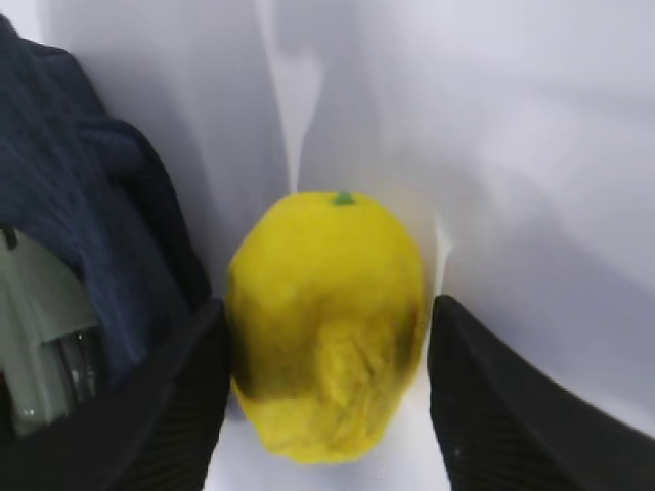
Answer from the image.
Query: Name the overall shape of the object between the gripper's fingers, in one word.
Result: Oval
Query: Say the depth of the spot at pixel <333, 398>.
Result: 4.2 inches
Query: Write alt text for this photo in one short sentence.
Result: A yellow, fruit-like object sits between two dark gripper fingers against a pale surface.
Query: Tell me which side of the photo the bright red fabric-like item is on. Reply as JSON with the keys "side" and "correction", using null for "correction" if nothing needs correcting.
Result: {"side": "left", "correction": "The fabric-like item is dark navy blue, not bright red."}
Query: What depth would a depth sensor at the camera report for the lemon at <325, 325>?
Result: 4.2 inches
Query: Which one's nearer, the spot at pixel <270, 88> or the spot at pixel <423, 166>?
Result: The spot at pixel <423, 166>
